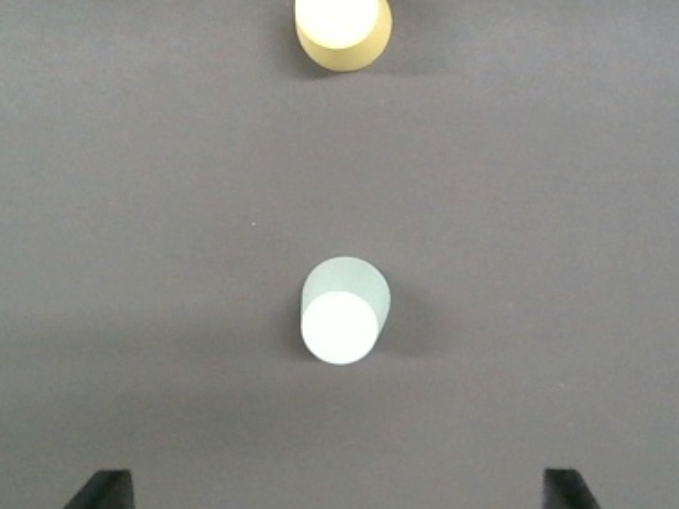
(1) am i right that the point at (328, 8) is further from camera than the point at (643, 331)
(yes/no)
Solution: no
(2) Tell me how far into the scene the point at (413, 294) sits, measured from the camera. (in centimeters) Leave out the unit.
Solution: 59.4
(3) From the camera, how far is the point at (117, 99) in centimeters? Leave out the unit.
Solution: 57.9
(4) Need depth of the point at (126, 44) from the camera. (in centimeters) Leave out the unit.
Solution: 57.0
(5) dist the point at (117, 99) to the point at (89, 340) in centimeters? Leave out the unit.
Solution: 21.1
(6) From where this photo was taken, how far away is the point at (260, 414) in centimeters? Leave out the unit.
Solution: 62.4
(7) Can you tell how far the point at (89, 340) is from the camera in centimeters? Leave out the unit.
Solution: 62.1
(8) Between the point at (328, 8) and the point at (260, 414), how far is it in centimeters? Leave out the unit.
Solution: 35.1
